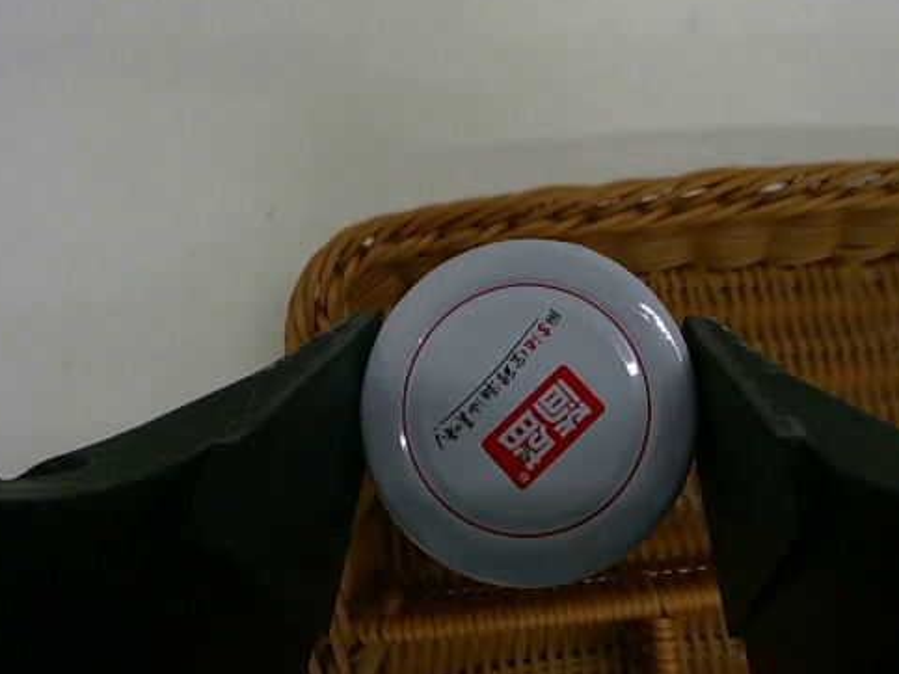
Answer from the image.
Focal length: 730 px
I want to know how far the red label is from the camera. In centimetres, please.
11.2 centimetres.
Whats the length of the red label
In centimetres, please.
1.8 centimetres.
